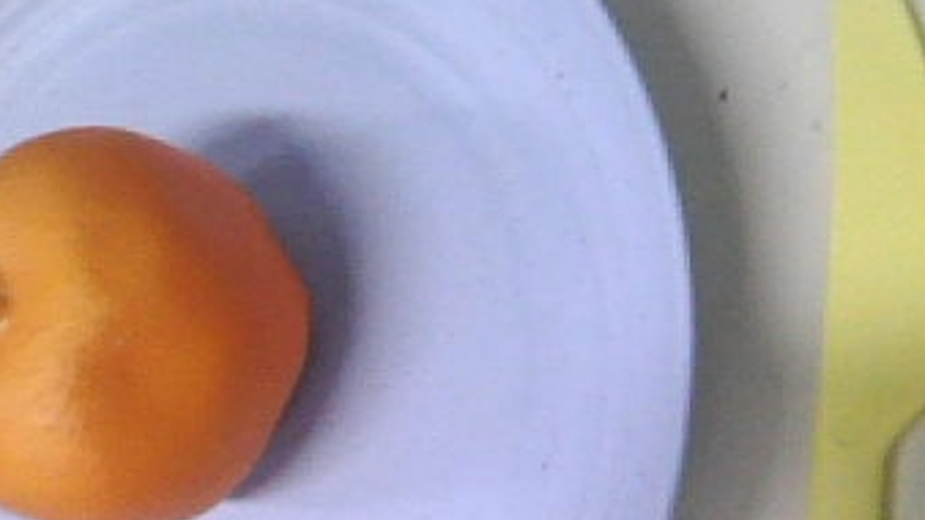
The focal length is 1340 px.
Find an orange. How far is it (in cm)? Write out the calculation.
Location: (105, 305)
Opposite edges: (11, 510), (189, 155)
Apparent span = sqrt((189 - 11)^2 + (510 - 155)^2) = 397 px
Actual span: about 6.9 cm
Distance = focal length * actual span / apparent span = 1340 * 6.9 / 397 = 23.3 cm
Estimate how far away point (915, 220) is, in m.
0.226
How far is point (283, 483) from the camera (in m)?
0.271
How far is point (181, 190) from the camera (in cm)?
22.9
